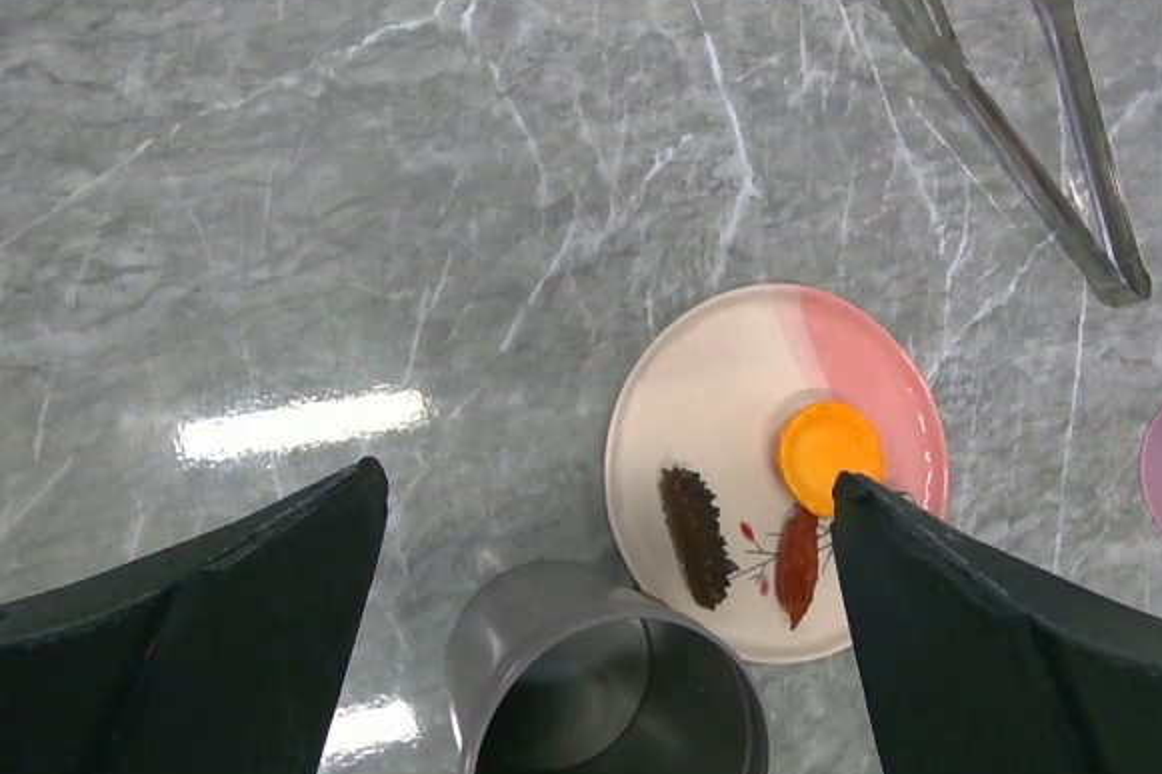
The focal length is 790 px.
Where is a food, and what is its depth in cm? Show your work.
Position in the image: (691, 513)
Edge pixels: (678, 468), (717, 602)
Size in the image = sqrt((717 - 678)^2 + (602 - 468)^2) = 140 px
True size ≈ 7.2 cm
Depth = focal length * true size / size in the image = 790 * 7.2 / 140 = 40.6 cm
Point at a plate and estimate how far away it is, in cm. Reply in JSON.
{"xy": [709, 399], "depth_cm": 43.4}
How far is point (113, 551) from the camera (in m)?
0.36
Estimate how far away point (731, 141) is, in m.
0.46
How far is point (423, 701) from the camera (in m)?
0.39
